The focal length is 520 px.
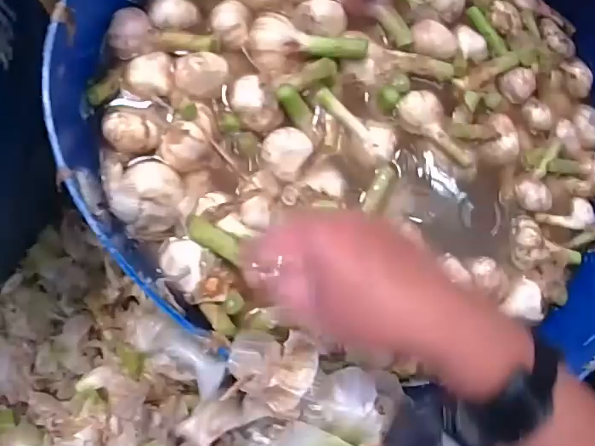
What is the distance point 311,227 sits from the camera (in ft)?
0.88

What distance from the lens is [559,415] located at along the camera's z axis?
9.11 inches

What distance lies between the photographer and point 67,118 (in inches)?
16.25

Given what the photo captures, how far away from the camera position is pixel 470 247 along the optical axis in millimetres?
519

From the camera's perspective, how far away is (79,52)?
41.4 centimetres

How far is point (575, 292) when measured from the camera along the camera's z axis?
512mm

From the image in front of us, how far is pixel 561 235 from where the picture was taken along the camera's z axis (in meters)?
0.53

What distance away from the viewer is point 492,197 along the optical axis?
516 mm
